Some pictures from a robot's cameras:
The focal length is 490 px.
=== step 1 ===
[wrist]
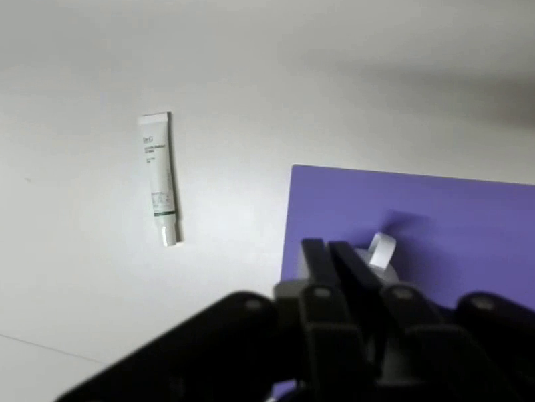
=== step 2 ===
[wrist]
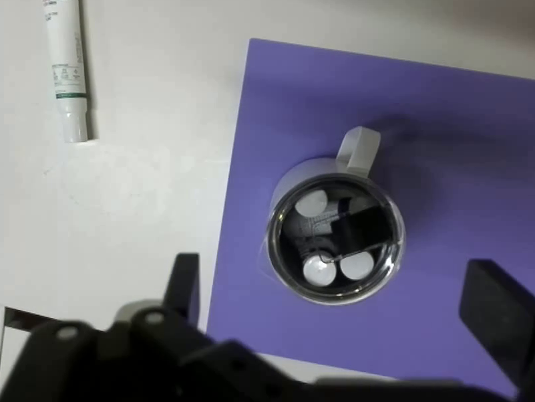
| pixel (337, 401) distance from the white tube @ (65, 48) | 360 mm |
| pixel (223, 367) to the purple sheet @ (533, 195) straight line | 379 mm |
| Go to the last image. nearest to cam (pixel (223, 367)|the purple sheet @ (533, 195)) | Pixel (223, 367) |
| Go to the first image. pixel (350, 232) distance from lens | 502 mm |
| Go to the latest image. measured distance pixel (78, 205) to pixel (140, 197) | 55 mm |
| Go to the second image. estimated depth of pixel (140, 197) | 409 mm |
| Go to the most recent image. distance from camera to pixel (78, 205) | 412 mm |
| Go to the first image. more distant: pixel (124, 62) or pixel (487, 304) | Pixel (124, 62) |
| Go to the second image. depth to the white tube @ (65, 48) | 370 mm |
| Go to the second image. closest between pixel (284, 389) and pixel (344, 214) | Pixel (284, 389) |
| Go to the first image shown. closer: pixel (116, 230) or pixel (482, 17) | Pixel (482, 17) |
